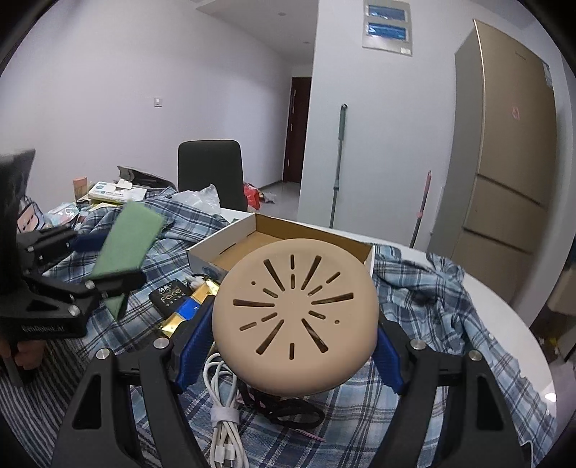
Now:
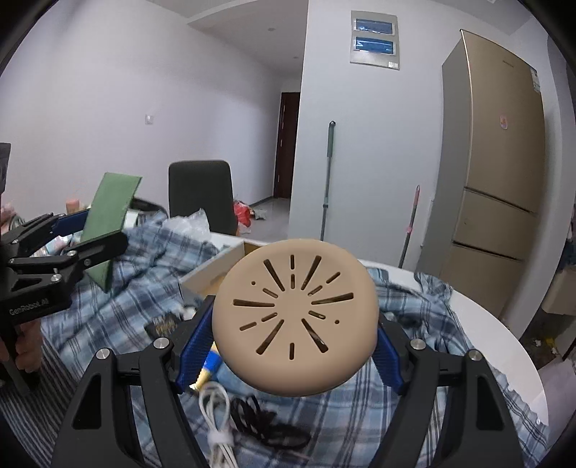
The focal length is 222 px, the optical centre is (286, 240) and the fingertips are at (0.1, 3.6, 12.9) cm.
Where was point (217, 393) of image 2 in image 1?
[223, 366]
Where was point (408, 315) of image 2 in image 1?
[423, 292]
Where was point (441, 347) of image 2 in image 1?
[456, 325]
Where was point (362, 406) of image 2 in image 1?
[378, 383]
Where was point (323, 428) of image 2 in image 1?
[337, 405]
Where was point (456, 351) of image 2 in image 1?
[472, 328]
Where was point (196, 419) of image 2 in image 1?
[199, 394]
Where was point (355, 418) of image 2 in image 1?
[371, 395]
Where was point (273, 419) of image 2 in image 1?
[281, 398]
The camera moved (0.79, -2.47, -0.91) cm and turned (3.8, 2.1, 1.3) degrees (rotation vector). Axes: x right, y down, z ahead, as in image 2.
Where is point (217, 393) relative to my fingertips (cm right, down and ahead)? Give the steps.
Match in image 1: (223, 366)
Lens distortion: too large to triangulate
Depth by eye ≈ 18.0 cm
Right of the camera ≈ -7.2 cm
Down from the camera ≈ 15.8 cm
From the fingertips = (right, down, depth) - fingertips = (-7.2, 15.8, 18.0) - (0.1, 3.6, 12.9) = (-7.3, 12.2, 5.1) cm
Between the fingers? no
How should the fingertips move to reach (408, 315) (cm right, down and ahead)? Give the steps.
Match in image 1: (423, 292)
Lens distortion: too large to triangulate
Depth by eye ≈ 28.6 cm
Right of the camera ≈ 18.5 cm
Down from the camera ≈ 11.5 cm
From the fingertips = (right, down, depth) - fingertips = (18.5, 11.5, 28.6) - (0.1, 3.6, 12.9) = (18.4, 7.9, 15.7) cm
Between the fingers? no
